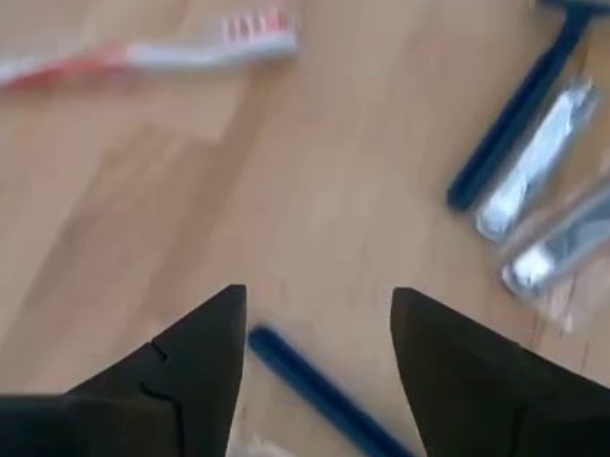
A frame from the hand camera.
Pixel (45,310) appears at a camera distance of 178 mm.
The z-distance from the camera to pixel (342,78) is 211 mm.
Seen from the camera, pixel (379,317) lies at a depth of 173 mm.
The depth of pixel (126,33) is 226 mm.
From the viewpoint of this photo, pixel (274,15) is 213 mm away.
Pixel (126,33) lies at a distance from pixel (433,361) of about 217 mm.
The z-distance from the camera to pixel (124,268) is 183 mm.
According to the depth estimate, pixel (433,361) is 84 mm from the camera.
